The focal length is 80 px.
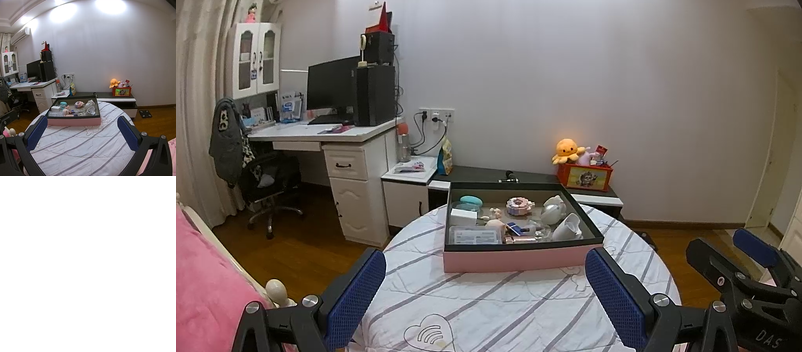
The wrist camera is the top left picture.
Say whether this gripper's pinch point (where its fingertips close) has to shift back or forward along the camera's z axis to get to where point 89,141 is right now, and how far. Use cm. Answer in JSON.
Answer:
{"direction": "forward", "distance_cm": 15.0}

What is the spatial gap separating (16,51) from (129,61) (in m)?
3.044

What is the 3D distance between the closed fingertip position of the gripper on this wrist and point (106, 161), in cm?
20.7

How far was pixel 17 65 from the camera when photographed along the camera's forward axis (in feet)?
5.853

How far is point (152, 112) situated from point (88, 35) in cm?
200.3

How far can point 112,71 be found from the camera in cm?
145.9

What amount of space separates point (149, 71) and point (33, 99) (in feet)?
9.611

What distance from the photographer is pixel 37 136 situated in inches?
2.76

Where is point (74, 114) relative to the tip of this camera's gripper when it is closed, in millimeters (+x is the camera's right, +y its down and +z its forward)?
(-64, 94, 296)

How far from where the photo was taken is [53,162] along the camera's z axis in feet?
0.573

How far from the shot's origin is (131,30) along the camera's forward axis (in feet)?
3.764

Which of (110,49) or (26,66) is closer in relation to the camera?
(110,49)

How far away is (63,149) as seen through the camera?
0.769 ft

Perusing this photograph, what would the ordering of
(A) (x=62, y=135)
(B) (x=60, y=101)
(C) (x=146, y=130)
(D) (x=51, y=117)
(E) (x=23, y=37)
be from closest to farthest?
(A) (x=62, y=135) < (D) (x=51, y=117) < (B) (x=60, y=101) < (C) (x=146, y=130) < (E) (x=23, y=37)

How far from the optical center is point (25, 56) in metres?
1.671

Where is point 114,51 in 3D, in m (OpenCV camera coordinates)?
(0.474, -0.660, 1.348)

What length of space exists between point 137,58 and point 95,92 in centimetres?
105.1

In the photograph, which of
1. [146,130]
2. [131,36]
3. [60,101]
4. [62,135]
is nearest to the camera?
[62,135]

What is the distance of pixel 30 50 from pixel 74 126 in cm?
216.6

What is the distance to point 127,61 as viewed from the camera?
1.355 m

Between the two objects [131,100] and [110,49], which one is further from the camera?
[110,49]

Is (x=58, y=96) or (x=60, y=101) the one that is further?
(x=58, y=96)

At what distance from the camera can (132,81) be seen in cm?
144.0

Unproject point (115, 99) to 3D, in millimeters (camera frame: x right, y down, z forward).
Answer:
(434, 174, 1270)

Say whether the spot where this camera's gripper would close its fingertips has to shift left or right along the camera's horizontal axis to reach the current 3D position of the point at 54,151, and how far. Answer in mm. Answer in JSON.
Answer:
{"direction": "left", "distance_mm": 111}

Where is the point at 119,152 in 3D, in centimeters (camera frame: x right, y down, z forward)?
(11.6, 21.7, 21.0)

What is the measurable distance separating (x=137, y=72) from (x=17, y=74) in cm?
308.0
